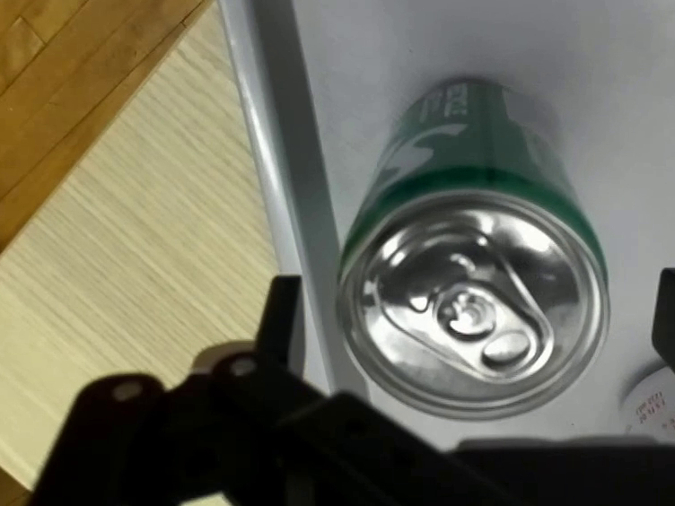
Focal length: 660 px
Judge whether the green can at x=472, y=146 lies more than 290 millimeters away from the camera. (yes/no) no
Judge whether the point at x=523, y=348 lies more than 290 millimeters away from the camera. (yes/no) no
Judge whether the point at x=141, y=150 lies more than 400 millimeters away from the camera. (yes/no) no
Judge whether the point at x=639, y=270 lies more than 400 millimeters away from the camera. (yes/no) no
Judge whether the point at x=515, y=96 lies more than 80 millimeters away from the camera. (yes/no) yes
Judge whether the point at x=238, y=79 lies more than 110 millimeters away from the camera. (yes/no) yes
